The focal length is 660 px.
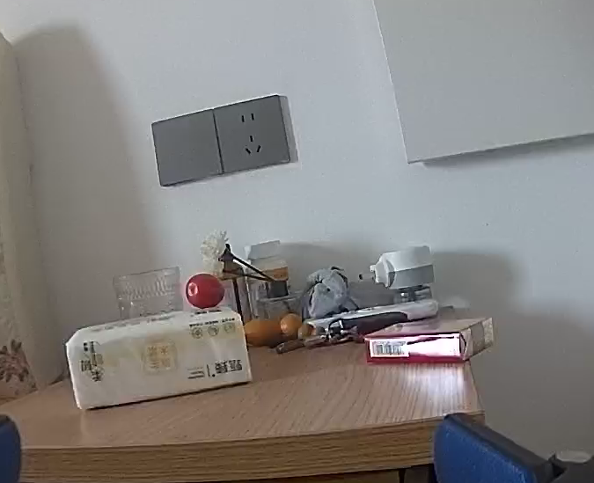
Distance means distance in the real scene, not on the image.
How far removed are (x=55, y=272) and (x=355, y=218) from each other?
16.53 inches

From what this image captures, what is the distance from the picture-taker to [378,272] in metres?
0.741

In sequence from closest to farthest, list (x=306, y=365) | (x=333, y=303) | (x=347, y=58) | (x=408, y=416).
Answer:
1. (x=408, y=416)
2. (x=306, y=365)
3. (x=333, y=303)
4. (x=347, y=58)

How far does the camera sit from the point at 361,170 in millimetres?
801

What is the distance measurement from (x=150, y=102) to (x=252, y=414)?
0.559 meters

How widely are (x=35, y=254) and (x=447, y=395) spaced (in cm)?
65.8

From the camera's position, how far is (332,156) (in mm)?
807

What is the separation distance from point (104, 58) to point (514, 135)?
54.9cm

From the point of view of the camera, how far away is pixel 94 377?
46.9cm

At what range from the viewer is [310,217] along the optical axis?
0.814 meters

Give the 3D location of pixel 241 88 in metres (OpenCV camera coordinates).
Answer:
(-0.069, -0.197, 0.824)

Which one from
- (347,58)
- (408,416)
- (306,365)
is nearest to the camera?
(408,416)

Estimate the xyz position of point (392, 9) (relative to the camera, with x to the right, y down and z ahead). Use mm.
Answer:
(120, -284, 763)

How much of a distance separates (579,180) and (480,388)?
282 millimetres

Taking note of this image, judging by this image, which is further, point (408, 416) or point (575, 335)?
point (575, 335)

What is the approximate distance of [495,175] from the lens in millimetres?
770

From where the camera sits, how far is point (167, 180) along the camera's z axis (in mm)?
844

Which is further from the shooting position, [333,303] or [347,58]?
[347,58]

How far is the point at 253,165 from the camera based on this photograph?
823 mm

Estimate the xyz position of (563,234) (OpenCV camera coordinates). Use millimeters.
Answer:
(327, -10, 756)

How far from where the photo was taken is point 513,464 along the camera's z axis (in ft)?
0.332

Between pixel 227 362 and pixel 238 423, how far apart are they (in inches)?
4.33
